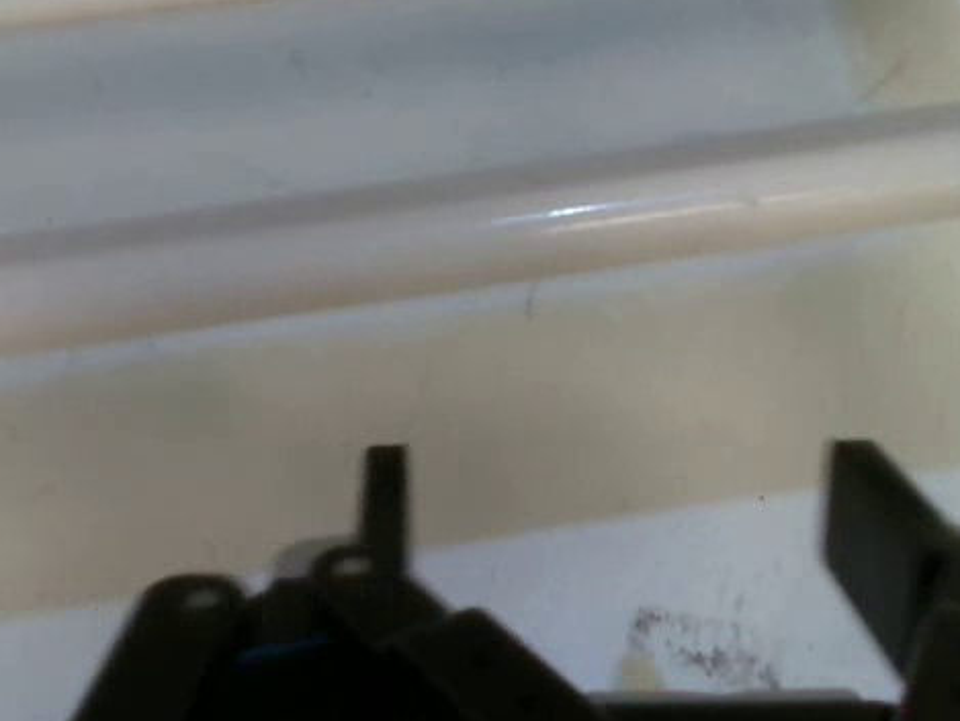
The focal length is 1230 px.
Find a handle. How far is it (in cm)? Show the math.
Location: (355, 259)
Edges: (385, 190), (400, 297)
Size in pixels = sqrt((400 - 385)^2 + (297 - 190)^2) = 108 px
Real size: about 2.0 cm
Distance from the camera = focal length * real size / size in pixels = 1230 * 2.0 / 108 = 22.8 cm
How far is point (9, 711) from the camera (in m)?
0.268
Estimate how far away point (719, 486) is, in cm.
29.0
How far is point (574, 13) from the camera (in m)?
0.369
